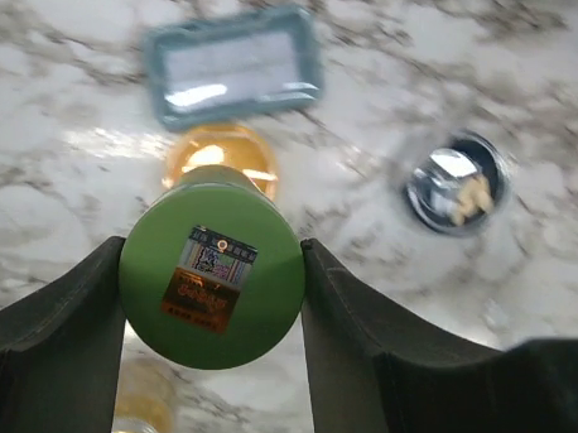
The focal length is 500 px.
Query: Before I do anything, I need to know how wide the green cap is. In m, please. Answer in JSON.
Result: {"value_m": 0.048}
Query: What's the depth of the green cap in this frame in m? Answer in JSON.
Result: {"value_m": 0.127}
